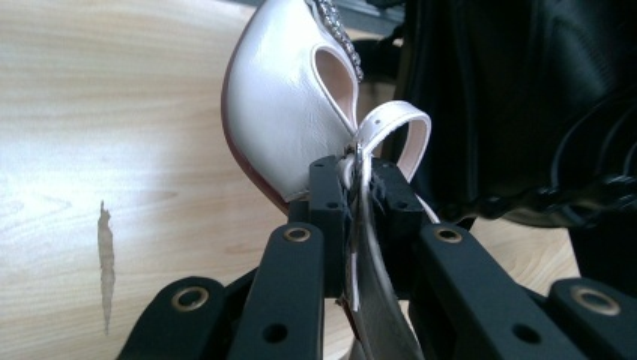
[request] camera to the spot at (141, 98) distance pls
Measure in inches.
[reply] 10.5 in
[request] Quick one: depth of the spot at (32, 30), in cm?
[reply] 23.8 cm
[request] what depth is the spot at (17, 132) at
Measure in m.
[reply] 0.221 m
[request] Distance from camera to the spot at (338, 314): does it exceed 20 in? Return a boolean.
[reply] false
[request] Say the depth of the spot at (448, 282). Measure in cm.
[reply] 6.0 cm
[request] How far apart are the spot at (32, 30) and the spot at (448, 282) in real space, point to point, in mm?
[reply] 321 mm
